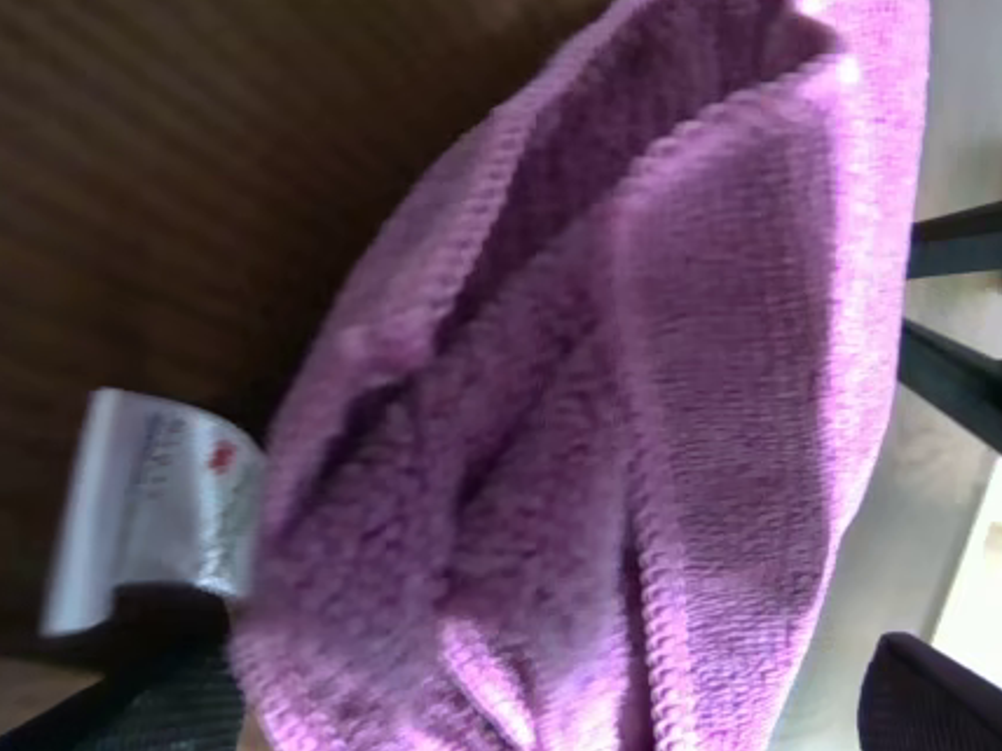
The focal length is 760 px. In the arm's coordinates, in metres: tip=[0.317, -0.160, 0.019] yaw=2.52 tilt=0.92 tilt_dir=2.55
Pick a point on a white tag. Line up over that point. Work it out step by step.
White tag: at (165, 485)
Going straight down, the gripper lands at: (535, 670)
Offset right in the image ≈ -0.025 m
Offset up in the image ≈ 0.026 m
Image right, in the arm's axes = (cos(yaw), sin(yaw)) = (cos(2.52), sin(2.52)) = (-0.813, 0.582)
Image up, in the arm's axes = (-sin(yaw), cos(yaw)) = (-0.582, -0.813)
Move = offset right × image right + offset up × image up = -0.025 × (-0.813, 0.582) + 0.026 × (-0.582, -0.813) = (0.005, -0.036) m
Goal = tip + move = (0.317, -0.160) + (0.005, -0.036) = (0.322, -0.196) m
Distance to move = √(0.005² + (-0.036)²) = 0.036 m
Lined up before moving (within 0.02 m)? 0.036 ≥ 0.02, so no
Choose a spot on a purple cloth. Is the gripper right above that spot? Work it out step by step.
Purple cloth: at (574, 436)
Going straight down, the gripper lands at: (535, 670)
Offset right in the image ≈ 0.011 m
Offset up in the image ≈ 0.028 m
Image right, in the arm's axes = (cos(yaw), sin(yaw)) = (cos(2.52), sin(2.52)) = (-0.813, 0.582)
Image up, in the arm's axes = (-sin(yaw), cos(yaw)) = (-0.582, -0.813)
Move = offset right × image right + offset up × image up = 0.011 × (-0.813, 0.582) + 0.028 × (-0.582, -0.813) = (-0.025, -0.016) m
Goal = tip + move = (0.317, -0.160) + (-0.025, -0.016) = (0.292, -0.176) m
Distance to move = √((-0.025)² + (-0.016)²) = 0.030 m
Lined up (within 0.02 m)? 0.030 ≥ 0.02, so no
